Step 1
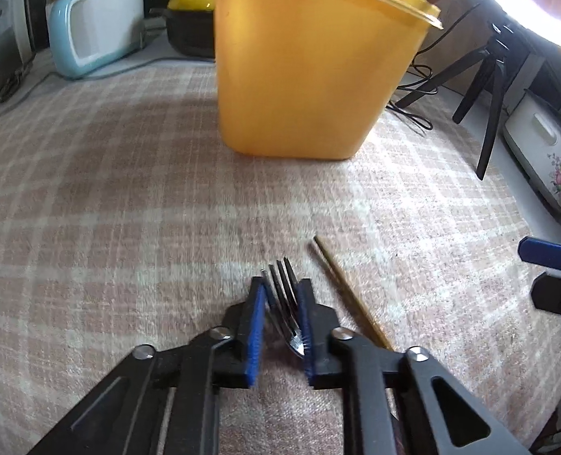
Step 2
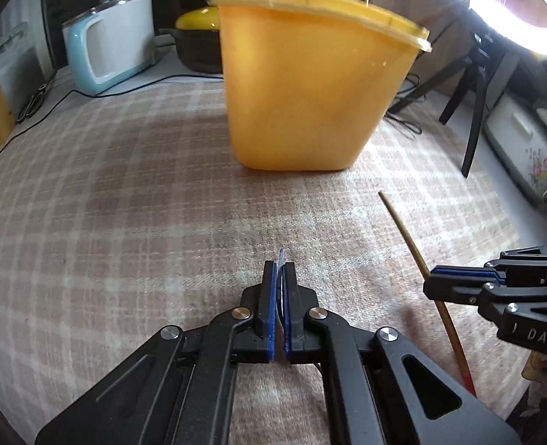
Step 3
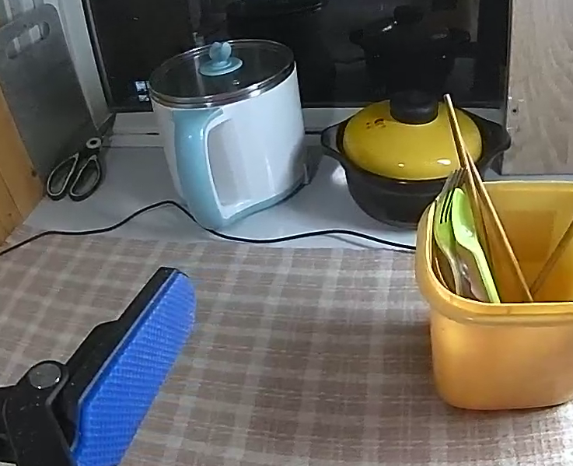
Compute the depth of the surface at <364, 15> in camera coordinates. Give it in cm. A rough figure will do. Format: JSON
{"estimate_cm": 57}
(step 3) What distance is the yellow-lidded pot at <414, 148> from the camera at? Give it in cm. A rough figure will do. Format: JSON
{"estimate_cm": 44}
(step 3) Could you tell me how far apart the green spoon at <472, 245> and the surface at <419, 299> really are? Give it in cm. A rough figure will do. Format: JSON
{"estimate_cm": 12}
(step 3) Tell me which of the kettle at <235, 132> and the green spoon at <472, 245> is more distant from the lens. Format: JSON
{"estimate": "kettle"}
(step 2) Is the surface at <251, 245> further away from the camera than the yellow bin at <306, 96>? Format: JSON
{"estimate": true}
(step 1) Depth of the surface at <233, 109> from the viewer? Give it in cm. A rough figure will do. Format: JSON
{"estimate_cm": 15}
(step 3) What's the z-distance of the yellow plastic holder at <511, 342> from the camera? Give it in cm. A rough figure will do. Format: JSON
{"estimate_cm": 24}
